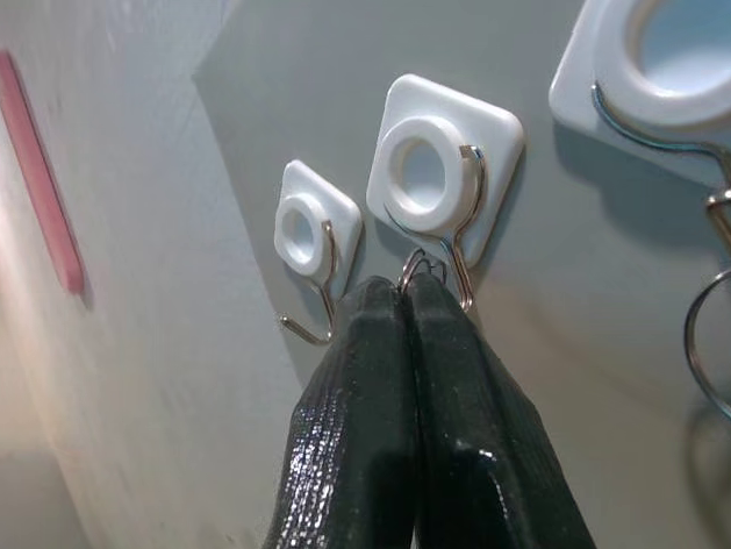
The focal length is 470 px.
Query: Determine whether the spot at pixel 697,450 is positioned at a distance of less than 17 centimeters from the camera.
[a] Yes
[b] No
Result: a
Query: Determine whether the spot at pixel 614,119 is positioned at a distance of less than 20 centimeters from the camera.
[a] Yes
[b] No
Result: a
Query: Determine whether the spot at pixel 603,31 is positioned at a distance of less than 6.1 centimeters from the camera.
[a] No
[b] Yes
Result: a
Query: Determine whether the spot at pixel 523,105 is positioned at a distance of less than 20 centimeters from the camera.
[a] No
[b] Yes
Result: b
